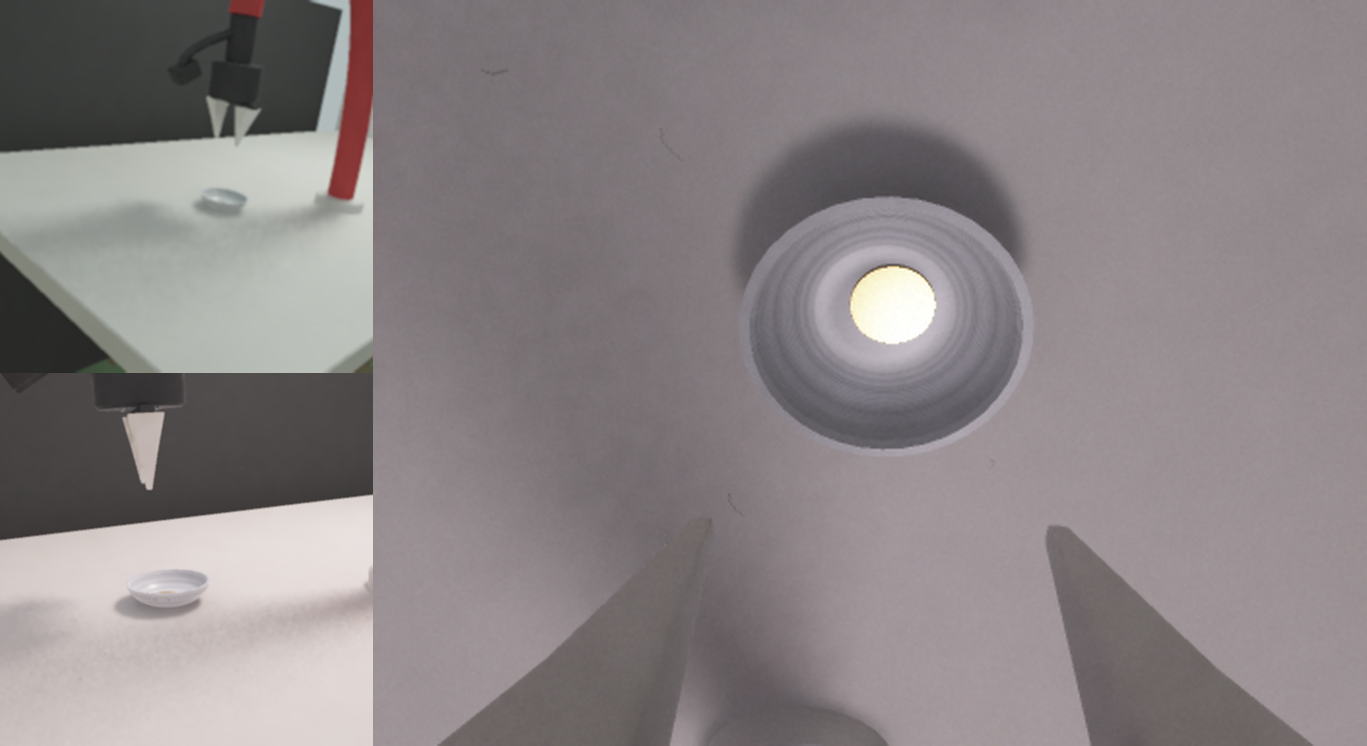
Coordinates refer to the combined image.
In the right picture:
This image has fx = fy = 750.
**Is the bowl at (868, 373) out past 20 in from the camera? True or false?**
False

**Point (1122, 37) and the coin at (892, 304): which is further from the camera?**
The coin at (892, 304)

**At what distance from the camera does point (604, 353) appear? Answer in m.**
0.238 m

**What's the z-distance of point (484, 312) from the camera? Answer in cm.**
23.1 cm

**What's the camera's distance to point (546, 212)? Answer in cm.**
21.4 cm

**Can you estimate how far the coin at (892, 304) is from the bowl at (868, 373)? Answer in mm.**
26 mm

